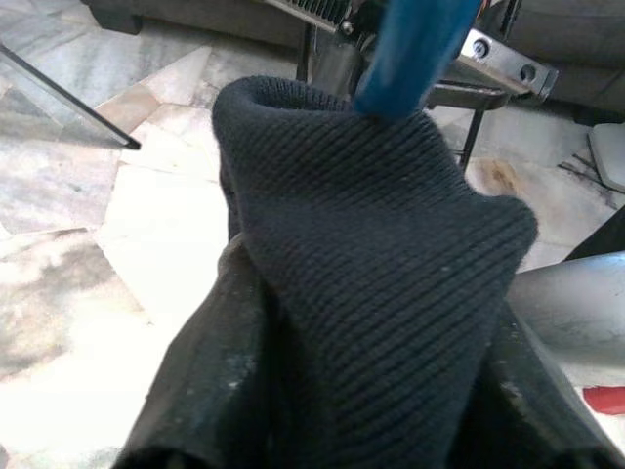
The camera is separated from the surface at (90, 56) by 45 inches.
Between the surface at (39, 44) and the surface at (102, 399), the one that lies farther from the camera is the surface at (39, 44).
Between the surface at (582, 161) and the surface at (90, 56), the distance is 59 inches.
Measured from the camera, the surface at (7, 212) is 34 inches away.
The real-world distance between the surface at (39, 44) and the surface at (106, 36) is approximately 7 inches.
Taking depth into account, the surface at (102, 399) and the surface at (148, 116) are 28 inches apart.
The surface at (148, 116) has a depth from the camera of 41 inches.
